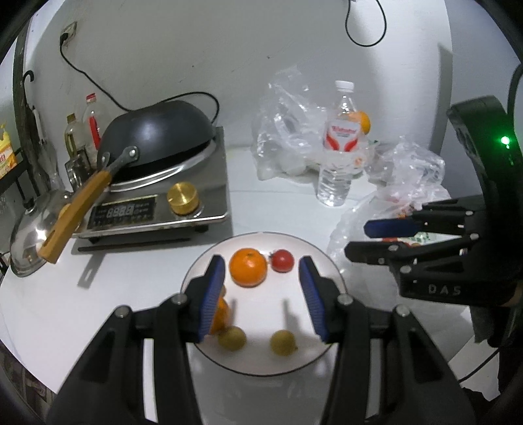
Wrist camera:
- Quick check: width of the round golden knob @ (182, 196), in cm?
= 3.8
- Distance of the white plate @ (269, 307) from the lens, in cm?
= 20.4
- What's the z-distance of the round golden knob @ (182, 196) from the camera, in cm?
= 23.2
